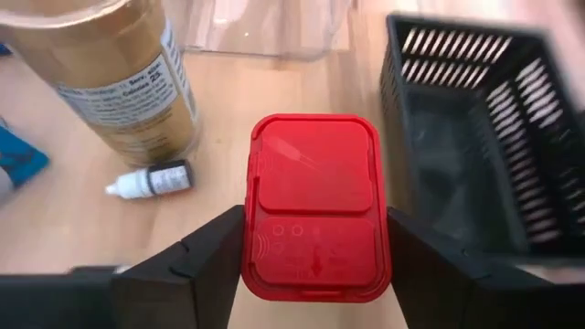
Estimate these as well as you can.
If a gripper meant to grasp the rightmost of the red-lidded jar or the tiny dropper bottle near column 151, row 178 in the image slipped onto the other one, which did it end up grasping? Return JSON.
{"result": "the tiny dropper bottle"}

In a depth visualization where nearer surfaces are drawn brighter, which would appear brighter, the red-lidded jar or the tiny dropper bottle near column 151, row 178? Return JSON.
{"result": "the red-lidded jar"}

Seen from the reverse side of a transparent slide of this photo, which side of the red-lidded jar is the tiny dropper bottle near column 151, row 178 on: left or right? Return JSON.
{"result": "right"}

